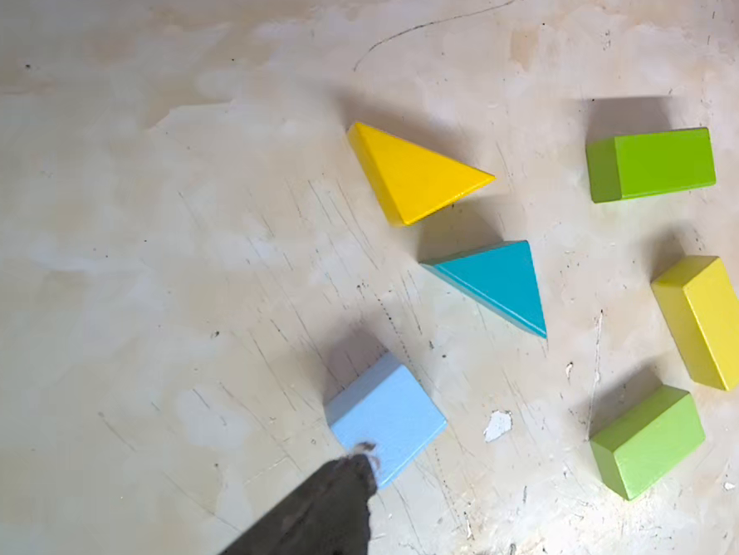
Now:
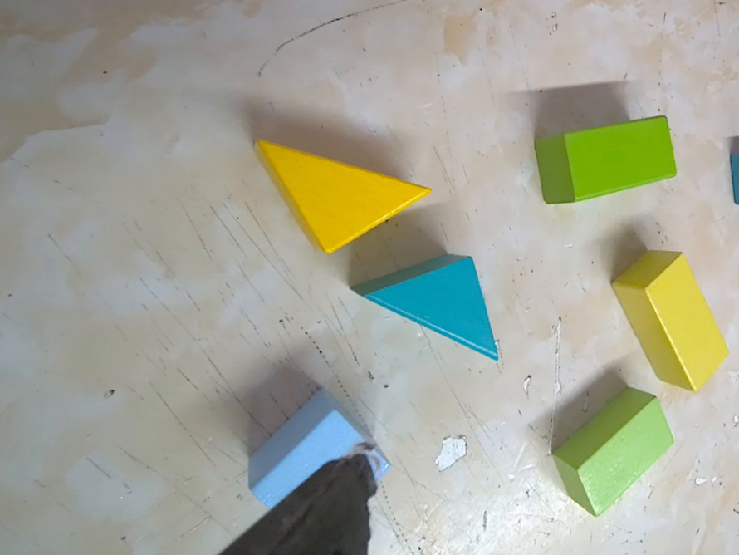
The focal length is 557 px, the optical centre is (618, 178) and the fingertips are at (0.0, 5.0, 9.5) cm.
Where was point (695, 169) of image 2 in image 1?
[733, 183]
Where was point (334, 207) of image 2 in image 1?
[412, 184]
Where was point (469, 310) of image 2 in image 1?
[523, 291]
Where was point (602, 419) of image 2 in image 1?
[637, 411]
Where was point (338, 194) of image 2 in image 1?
[416, 172]
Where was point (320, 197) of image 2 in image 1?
[401, 173]
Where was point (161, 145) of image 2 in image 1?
[272, 124]
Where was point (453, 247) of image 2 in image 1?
[509, 234]
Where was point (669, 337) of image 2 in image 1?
[704, 336]
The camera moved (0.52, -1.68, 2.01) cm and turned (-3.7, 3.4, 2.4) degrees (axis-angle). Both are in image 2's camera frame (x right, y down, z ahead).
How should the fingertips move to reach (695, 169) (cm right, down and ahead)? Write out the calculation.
Same point in image 1: (733, 183)
Lens distortion: small
Corrected for the turn = (733, 183) rotated by (3.7, -3.4, -2.4) degrees = (698, 143)
Disparity in y = 143 - 169 = -26 px
Pixels from centre = 143 - 178 = -35 px
Depth = (focal length * move down - pixels from centre * move ahead) / disparity = (557 * (-1.68) - (-35) * 2.01) / (-26) = (-935.76 - (-70.35)) / (-26) = -865.41 / (-26) = 33.3 cm
Right of the camera = (x - centre x) * depth / focal length = (695 - 618) * 33.3 / 557 = 4.6 cm
Down from the camera = (y - centre y) * depth / focal length = (169 - 178) * 33.3 / 557 = -0.5 cm
Offset = (right, down, depth) - fingertips = (4.6, -0.5, 33.3) - (0.0, 5.0, 9.5) = (4.6, -5.5, 23.8) cm
Between the fingers? no
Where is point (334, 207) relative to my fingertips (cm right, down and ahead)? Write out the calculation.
Same point in image 1: (412, 184)
Lens distortion: small
Corrected for the turn = (412, 184) rotated by (3.7, -3.4, -2.4) degrees = (373, 157)
Disparity in y = 157 - 207 = -50 px
Pixels from centre = 157 - 178 = -21 px
Depth = (focal length * move down - pixels from centre * move ahead) / disparity = (557 * (-1.68) - (-21) * 2.01) / (-50) = (-935.76 - (-42.21)) / (-50) = -893.55 / (-50) = 17.9 cm
Right of the camera = (x - centre x) * depth / focal length = (334 - 618) * 17.9 / 557 = -9.1 cm
Down from the camera = (y - centre y) * depth / focal length = (207 - 178) * 17.9 / 557 = 0.9 cm
Offset = (right, down, depth) - fingertips = (-9.1, 0.9, 17.9) - (0.0, 5.0, 9.5) = (-9.1, -4.1, 8.4) cm
Between the fingers? no
